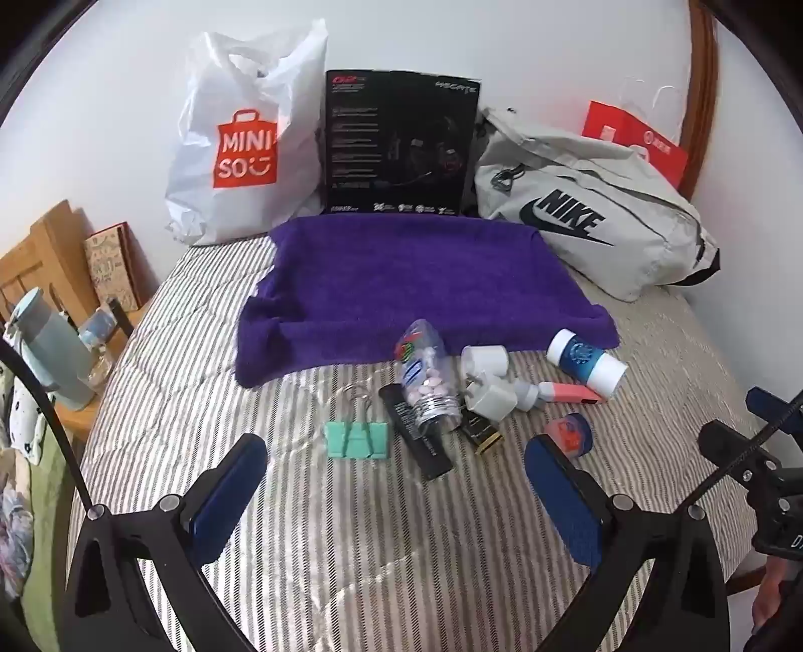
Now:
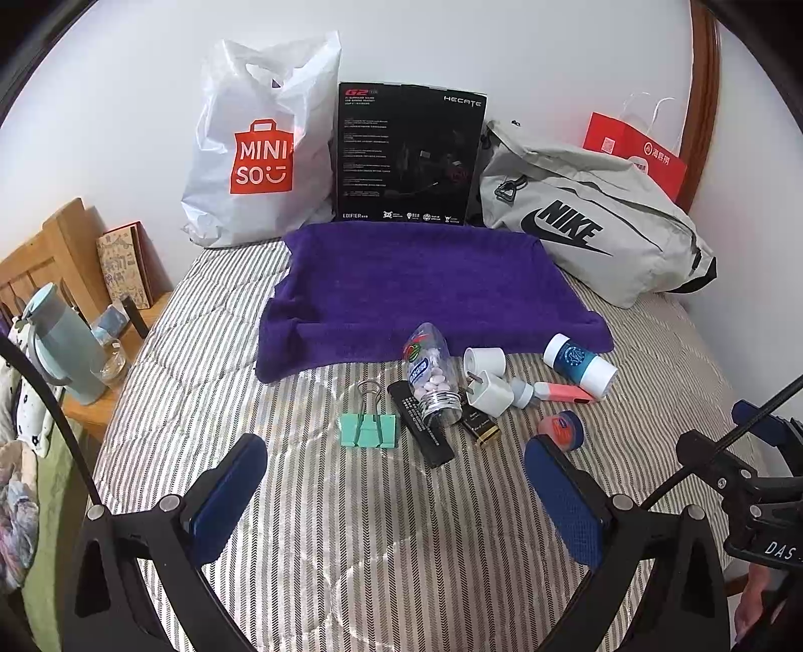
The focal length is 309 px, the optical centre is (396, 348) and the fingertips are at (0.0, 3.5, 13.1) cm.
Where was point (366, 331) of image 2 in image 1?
[353, 329]
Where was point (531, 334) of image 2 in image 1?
[531, 330]
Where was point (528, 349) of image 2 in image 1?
[529, 347]
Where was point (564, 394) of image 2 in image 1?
[571, 395]
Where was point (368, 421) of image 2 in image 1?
[357, 430]
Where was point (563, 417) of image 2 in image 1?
[570, 420]
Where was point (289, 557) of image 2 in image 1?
[274, 579]
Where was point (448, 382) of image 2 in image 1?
[445, 385]
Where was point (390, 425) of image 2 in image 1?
[382, 433]
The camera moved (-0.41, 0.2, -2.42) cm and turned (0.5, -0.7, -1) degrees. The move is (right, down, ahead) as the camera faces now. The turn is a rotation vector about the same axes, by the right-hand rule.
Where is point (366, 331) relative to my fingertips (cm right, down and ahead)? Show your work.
In image 1: (353, 329)
Lens distortion: small
With the camera's turn undone = (353, 329) rotated by (-0.5, 0.7, 1) degrees = (357, 331)
Disparity in x = 357 - 366 = -9 px, too small to triangulate
Estimated depth: about 26.5 cm
Right of the camera = (x - centre x) * depth / focal length = (366 - 396) * 26.5 / 309 = -2.6 cm
Down from the camera = (y - centre y) * depth / focal length = (331 - 348) * 26.5 / 309 = -1.5 cm
Offset = (right, down, depth) - fingertips = (-2.6, -1.5, 26.5) - (0.0, 3.5, 13.1) = (-2.6, -5.0, 13.4) cm
Between the fingers? no
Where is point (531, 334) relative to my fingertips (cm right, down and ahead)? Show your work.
In image 1: (531, 330)
Lens distortion: small
With the camera's turn undone = (531, 330) rotated by (-0.5, 0.7, 1) degrees = (536, 335)
Disparity in x = 536 - 531 = 5 px, too small to triangulate
Estimated depth: about 28.5 cm
Right of the camera: about 13.3 cm
Down from the camera: about -1.4 cm
Offset = (right, down, depth) - fingertips = (13.3, -1.4, 28.5) - (0.0, 3.5, 13.1) = (13.3, -4.9, 15.4) cm
Between the fingers? no
